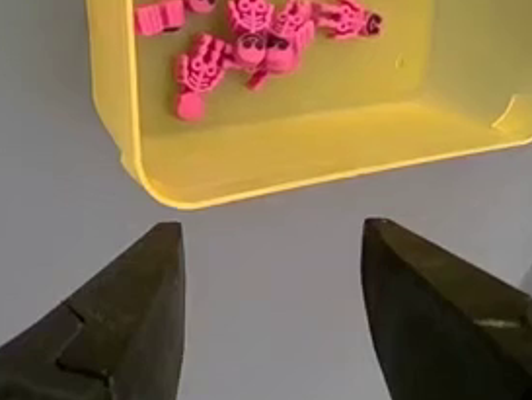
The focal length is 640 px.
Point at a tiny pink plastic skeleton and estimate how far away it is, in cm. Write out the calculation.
Position in the image: (201, 65)
Endpoints: (177, 114), (215, 37)
Apparent size = √((215 - 177)² + (114 - 37)²) = 86 px
Physical size ≈ 3.4 cm
Distance = focal length × physical size / apparent size = 640 × 3.4 / 86 = 25.3 cm
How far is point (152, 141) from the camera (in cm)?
25.0
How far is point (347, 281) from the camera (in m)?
0.322
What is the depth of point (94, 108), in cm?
24.3
